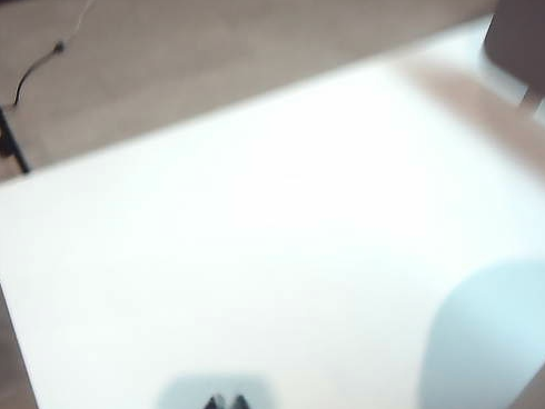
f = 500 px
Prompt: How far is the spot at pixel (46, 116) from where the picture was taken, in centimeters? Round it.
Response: The spot at pixel (46, 116) sits about 175 cm away.

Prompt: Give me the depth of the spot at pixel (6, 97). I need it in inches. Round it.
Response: The spot at pixel (6, 97) sits about 71 in away.

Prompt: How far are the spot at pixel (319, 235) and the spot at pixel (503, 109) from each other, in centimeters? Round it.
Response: Roughly 35 cm in a straight line.

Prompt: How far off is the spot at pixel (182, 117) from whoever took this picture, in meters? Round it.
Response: About 1.75 m from the camera.

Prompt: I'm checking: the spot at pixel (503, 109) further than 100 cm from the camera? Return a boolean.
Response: False

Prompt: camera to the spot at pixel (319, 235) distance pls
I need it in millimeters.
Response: 552 mm.

